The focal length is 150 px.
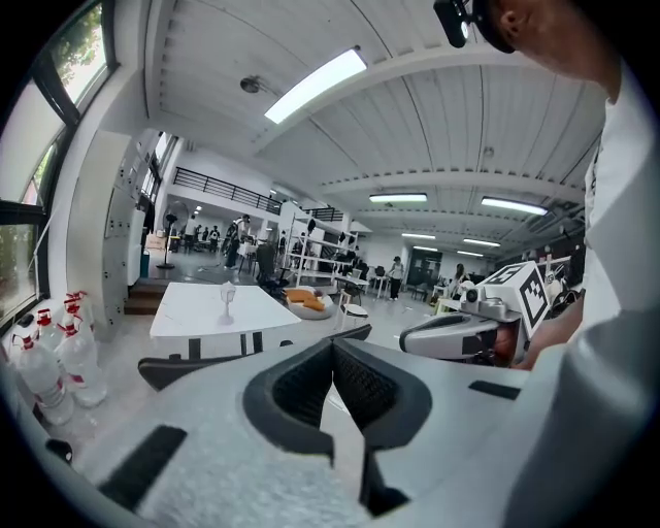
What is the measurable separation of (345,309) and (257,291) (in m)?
1.235

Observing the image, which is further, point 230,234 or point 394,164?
point 230,234

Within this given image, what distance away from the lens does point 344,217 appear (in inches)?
175.75

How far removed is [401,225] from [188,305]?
5221 mm

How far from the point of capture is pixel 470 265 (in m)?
4.365

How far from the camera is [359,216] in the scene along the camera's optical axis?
4.553 meters

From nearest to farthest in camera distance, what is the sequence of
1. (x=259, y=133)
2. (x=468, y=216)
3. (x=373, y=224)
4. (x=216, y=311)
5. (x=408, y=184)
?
1. (x=216, y=311)
2. (x=259, y=133)
3. (x=408, y=184)
4. (x=468, y=216)
5. (x=373, y=224)

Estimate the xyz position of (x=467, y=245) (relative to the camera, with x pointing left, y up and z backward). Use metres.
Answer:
(-4.726, 0.596, -4.276)

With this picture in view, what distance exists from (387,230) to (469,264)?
3286mm

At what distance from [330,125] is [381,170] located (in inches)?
51.99

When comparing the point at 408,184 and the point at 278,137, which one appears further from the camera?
the point at 408,184

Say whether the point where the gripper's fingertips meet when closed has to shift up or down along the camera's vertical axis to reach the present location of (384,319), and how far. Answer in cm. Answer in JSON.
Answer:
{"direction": "down", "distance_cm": 117.5}

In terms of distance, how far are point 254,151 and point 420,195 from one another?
3.087 metres

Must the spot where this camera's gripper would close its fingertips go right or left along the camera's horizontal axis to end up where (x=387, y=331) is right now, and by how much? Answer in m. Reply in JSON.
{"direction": "right", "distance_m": 1.055}

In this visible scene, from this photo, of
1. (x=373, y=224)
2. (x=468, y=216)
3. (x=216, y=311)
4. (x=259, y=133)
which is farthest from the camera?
(x=373, y=224)

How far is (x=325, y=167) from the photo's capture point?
2.898 metres

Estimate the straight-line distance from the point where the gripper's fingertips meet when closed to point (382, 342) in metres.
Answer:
2.514

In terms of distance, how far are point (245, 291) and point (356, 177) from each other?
311.3 cm

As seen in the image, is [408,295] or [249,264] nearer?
[249,264]

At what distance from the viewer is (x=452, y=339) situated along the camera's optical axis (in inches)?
4.96

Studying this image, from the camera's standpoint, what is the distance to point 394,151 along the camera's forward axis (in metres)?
1.974

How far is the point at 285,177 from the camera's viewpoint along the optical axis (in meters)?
3.190

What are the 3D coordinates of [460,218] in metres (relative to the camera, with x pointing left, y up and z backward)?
(-3.431, 1.185, -3.283)

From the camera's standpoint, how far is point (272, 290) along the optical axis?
2978mm

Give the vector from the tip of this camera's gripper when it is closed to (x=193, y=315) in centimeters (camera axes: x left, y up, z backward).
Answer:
(63.6, -18.7, -45.8)

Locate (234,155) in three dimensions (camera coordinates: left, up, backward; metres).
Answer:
(1.734, 1.993, -2.267)

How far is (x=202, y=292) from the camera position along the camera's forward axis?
2.779 feet
